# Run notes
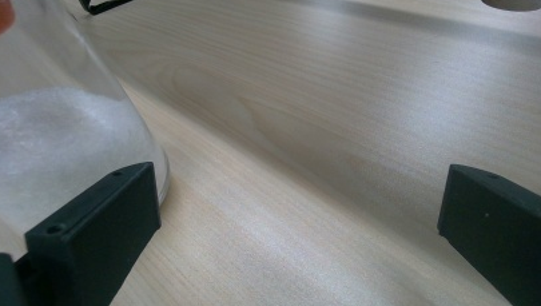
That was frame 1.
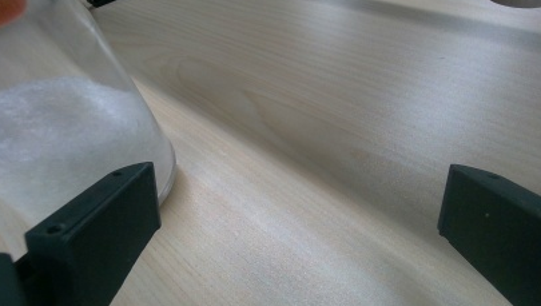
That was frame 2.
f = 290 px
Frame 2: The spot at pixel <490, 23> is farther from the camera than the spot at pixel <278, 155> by 9.3 cm.
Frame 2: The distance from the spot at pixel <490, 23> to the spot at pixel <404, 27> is 8.1 cm.
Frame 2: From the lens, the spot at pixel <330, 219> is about 15.3 cm away.
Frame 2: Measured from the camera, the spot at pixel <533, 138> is 17.8 cm away.
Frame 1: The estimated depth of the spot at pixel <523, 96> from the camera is 20.6 cm.
